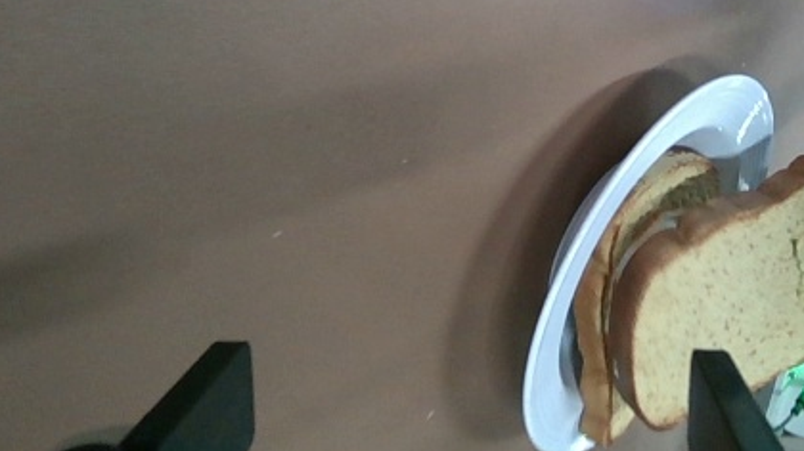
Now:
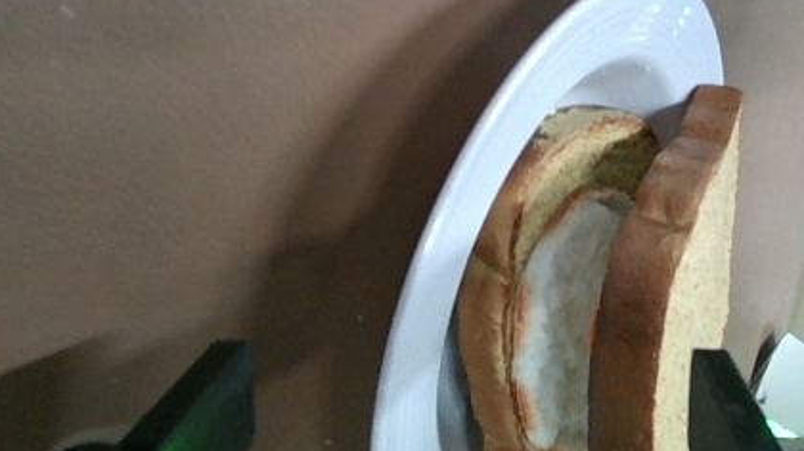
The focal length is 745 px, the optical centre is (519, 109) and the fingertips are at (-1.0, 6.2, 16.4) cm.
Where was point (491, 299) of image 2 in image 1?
[596, 282]
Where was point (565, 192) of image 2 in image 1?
[649, 214]
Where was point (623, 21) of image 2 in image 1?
[703, 108]
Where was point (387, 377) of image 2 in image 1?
[538, 328]
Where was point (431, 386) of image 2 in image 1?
[558, 333]
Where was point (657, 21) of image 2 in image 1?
[729, 104]
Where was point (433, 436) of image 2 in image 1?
[556, 362]
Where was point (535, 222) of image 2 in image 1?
[626, 235]
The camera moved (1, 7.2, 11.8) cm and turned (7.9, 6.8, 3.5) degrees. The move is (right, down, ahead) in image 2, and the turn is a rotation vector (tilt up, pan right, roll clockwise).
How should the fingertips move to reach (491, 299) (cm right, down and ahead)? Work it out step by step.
Same point in image 1: (596, 282)
Lens distortion: small
With the camera's turn undone = (596, 282) rotated by (-7.9, -6.8, -3.5) degrees = (523, 391)
Disparity in y = 391 - 299 = 92 px
Pixels from centre = 391 - 109 = 282 px
Depth = (focal length * move down - pixels from centre * move ahead) / disparity = (745 * 7.2 - 282 * 11.8) / 92 = (5364 - 3327.6) / 92 = 2036.4 / 92 = 22.1 cm
Right of the camera = (x - centre x) * depth / focal length = (491 - 519) * 22.1 / 745 = -0.8 cm
Down from the camera = (y - centre y) * depth / focal length = (299 - 109) * 22.1 / 745 = 5.6 cm
Offset = (right, down, depth) - fingertips = (-0.8, 5.6, 22.1) - (-1.0, 6.2, 16.4) = (0.2, -0.6, 5.7) cm
Is that point where the fingertips would close? no
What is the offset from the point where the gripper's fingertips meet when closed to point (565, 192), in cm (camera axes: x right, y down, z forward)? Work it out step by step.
Same point in image 1: (649, 214)
Lens distortion: small
With the camera's turn undone = (649, 214) rotated by (-7.9, -6.8, -3.5) degrees = (571, 314)
Disparity in y = 314 - 192 = 122 px
Pixels from centre = 314 - 109 = 205 px
Depth = (focal length * move down - pixels from centre * move ahead) / disparity = (745 * 7.2 - 205 * 11.8) / 122 = (5364 - 2419) / 122 = 2945 / 122 = 24.1 cm
Right of the camera = (x - centre x) * depth / focal length = (565 - 519) * 24.1 / 745 = 1.5 cm
Down from the camera = (y - centre y) * depth / focal length = (192 - 109) * 24.1 / 745 = 2.7 cm
Offset = (right, down, depth) - fingertips = (1.5, 2.7, 24.1) - (-1.0, 6.2, 16.4) = (2.5, -3.5, 7.7) cm
Is that point where the fingertips would close? no
